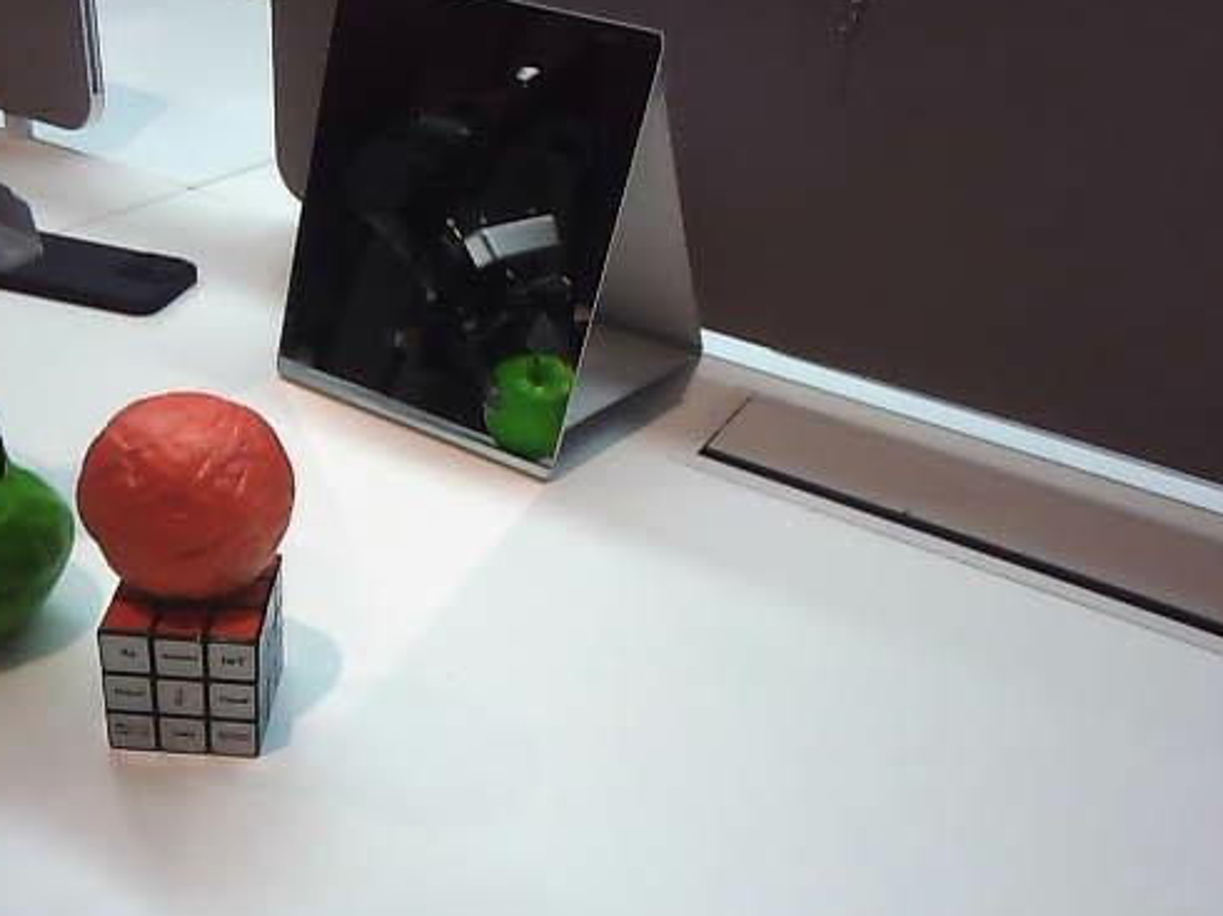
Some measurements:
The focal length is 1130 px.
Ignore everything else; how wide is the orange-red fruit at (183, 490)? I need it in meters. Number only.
0.07
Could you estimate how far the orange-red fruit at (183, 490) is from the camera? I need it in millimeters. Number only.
385
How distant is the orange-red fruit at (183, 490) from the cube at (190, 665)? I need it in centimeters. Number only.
7
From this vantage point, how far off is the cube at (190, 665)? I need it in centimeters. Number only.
41
